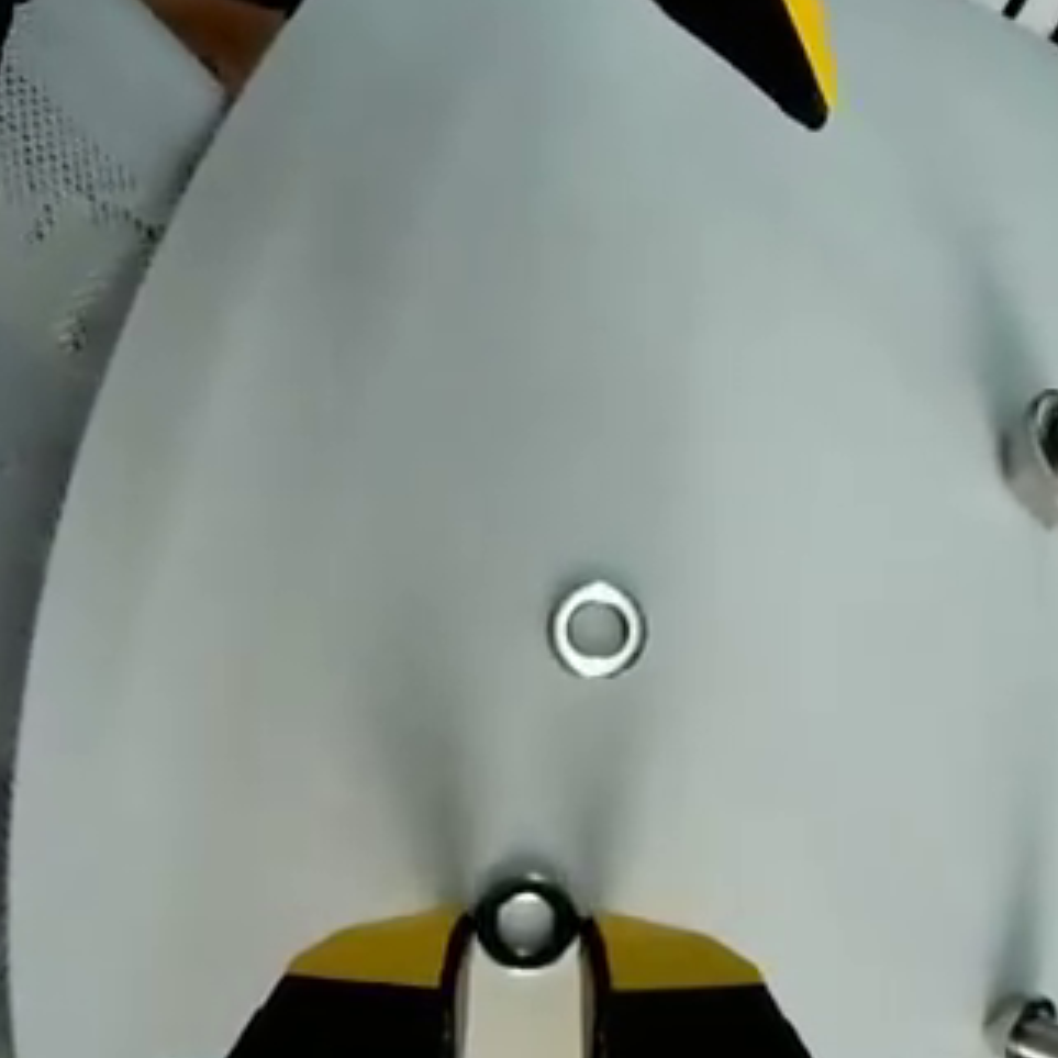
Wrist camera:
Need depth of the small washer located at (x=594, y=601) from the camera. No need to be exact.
It's about 13 centimeters away.
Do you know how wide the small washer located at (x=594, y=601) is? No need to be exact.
My estimate is 2 centimeters.
